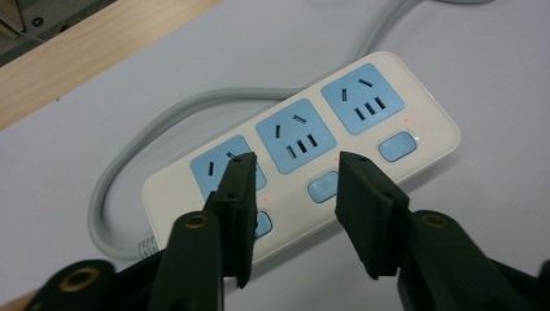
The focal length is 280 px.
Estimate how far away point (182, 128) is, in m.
0.201
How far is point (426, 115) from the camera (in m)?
0.147
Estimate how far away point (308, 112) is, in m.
0.157
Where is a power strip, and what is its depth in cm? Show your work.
Position in the image: (369, 113)
Edges: (266, 110), (328, 223)
Size in pixels = √((328 - 266)² + (223 - 110)²) = 129 px
True size ≈ 7.1 cm
Depth = focal length × true size / size in pixels = 280 × 7.1 / 129 = 15.4 cm
